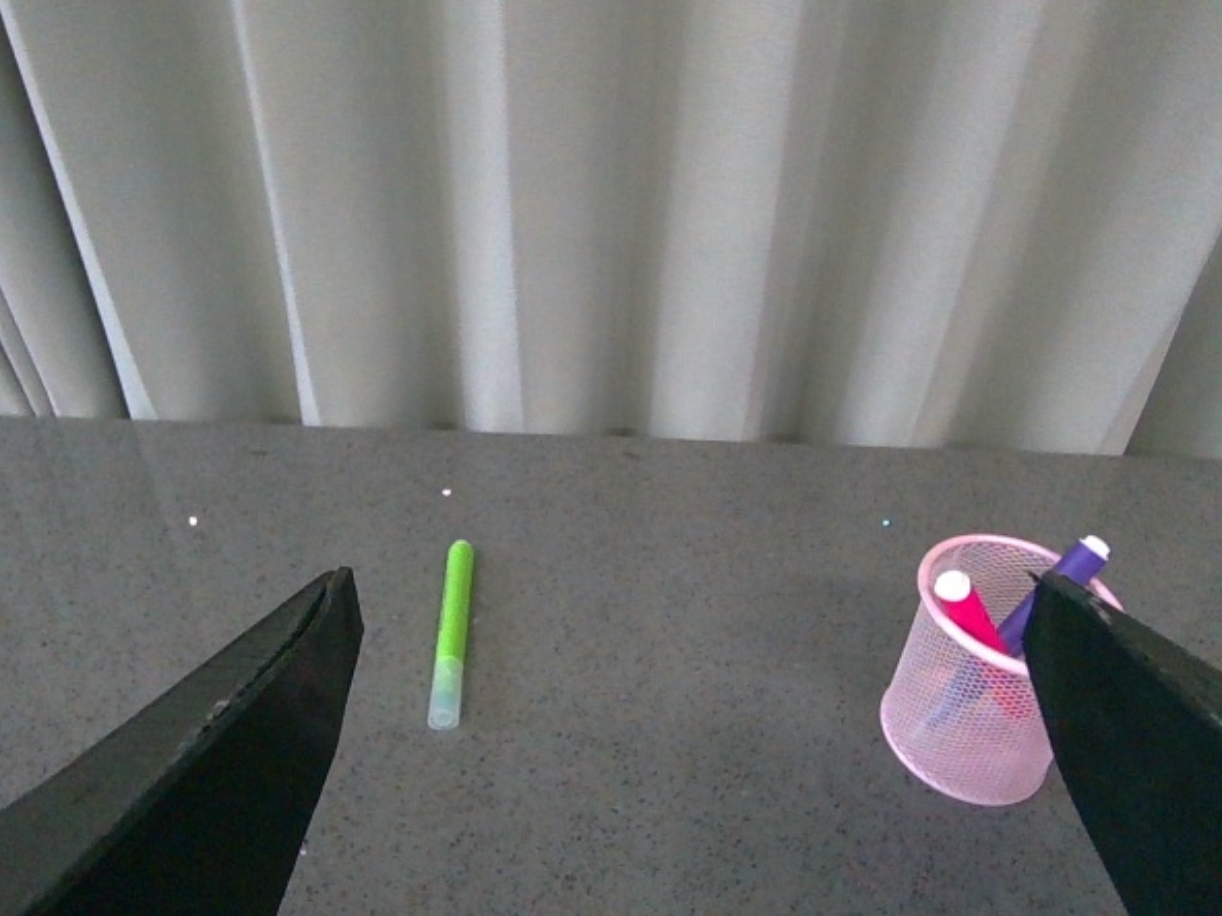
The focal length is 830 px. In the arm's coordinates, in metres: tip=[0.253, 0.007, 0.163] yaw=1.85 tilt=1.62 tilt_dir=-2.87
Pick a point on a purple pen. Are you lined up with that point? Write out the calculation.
Purple pen: at (1086, 559)
Going straight down, the gripper lands: below the picture
Offset right in the picture ~ 0.185 m
Offset up in the picture ~ 0.183 m
Picture right, in the arm's axes = (cos(yaw), sin(yaw)) = (cos(1.85), sin(1.85)) = (-0.276, 0.961)
Picture up, in the arm's axes = (-sin(yaw), cos(yaw)) = (-0.961, -0.276)
Move = offset right * picture right + offset up * picture up = 0.185 * (-0.276, 0.961) + 0.183 * (-0.961, -0.276) = (-0.227, 0.127) m
New position = tip + move = (0.253, 0.007) + (-0.227, 0.127) = (0.026, 0.134) m
Distance to move = sqrt((-0.227)**2 + 0.127**2) = 0.260 m
Lined up (within 0.02 m)? 0.260 >= 0.02, so no
